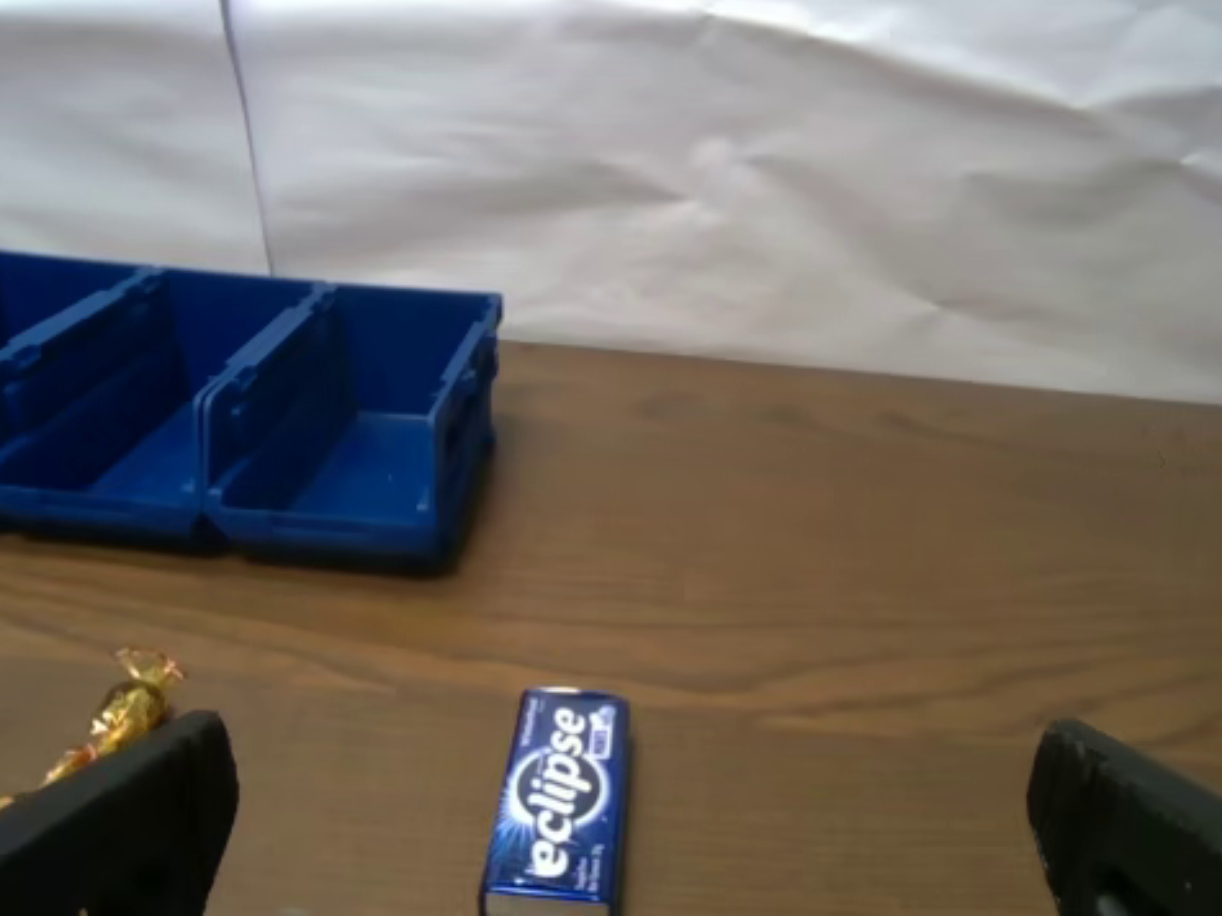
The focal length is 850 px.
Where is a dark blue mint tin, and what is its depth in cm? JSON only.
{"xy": [559, 822], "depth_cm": 25.5}
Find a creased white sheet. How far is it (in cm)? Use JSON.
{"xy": [1092, 191], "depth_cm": 54.3}
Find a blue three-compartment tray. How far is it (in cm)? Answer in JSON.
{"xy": [315, 418], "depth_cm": 44.4}
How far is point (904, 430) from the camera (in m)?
0.549
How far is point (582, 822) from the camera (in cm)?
25.6
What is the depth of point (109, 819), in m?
0.075
